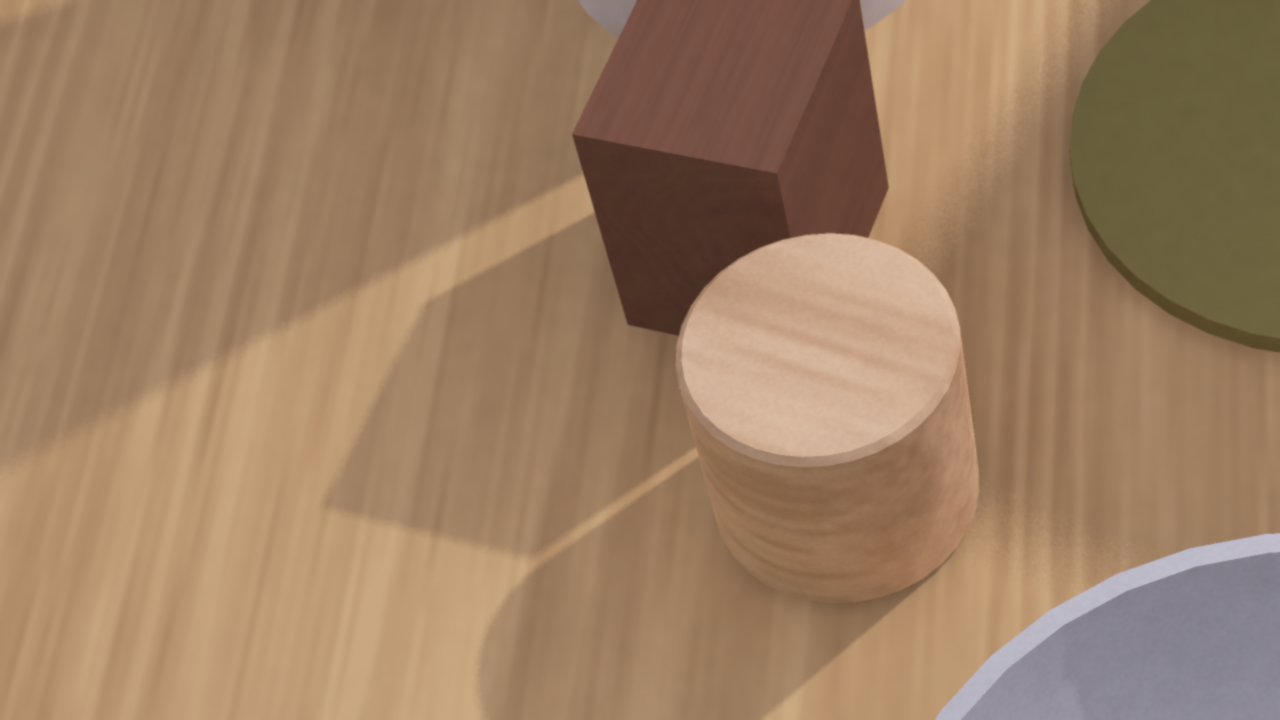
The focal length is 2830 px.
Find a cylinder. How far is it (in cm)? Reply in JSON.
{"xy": [831, 416], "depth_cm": 41.3}
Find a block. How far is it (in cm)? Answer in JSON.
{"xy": [727, 141], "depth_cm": 43.4}
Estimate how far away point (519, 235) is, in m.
0.50
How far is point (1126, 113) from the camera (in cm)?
48.4
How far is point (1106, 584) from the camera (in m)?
0.39
